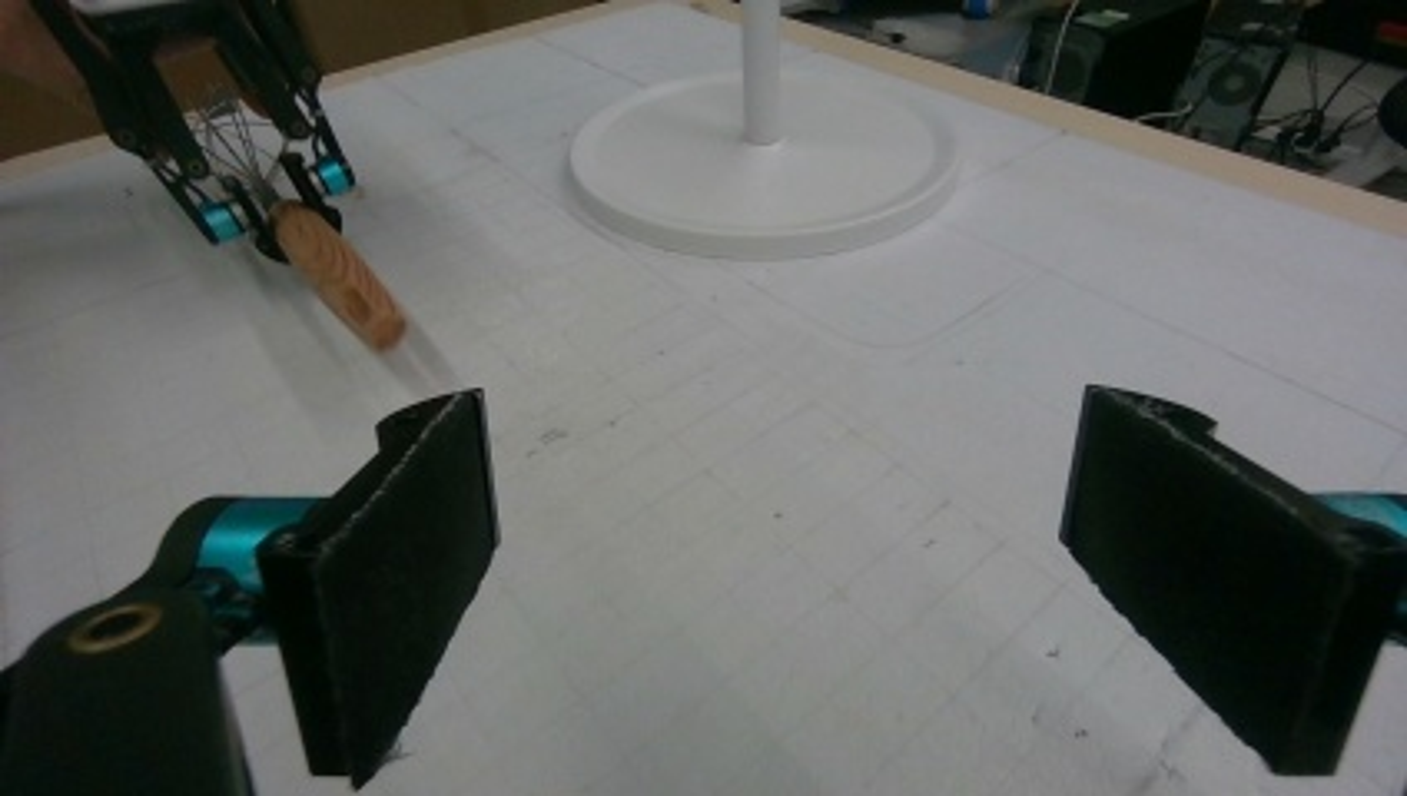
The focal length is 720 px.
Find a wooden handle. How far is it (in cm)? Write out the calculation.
Position in the image: (323, 257)
Edge pixels: (318, 290), (355, 252)
Span in pixels = sqrt((355 - 318)^2 + (290 - 252)^2) = 53 px
Physical span: about 2.1 cm
Distance from the camera = focal length * physical span / span in pixels = 720 * 2.1 / 53 = 28.5 cm
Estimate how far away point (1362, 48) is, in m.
2.075
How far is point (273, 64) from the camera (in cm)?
29.5
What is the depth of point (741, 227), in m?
0.321
